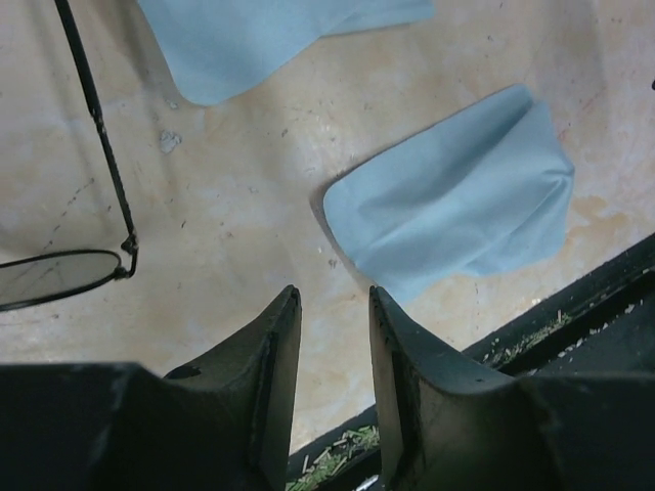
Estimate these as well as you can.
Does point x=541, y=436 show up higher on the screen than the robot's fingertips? no
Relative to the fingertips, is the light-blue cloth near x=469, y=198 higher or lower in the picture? higher
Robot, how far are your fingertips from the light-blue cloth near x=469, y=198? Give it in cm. 10.2
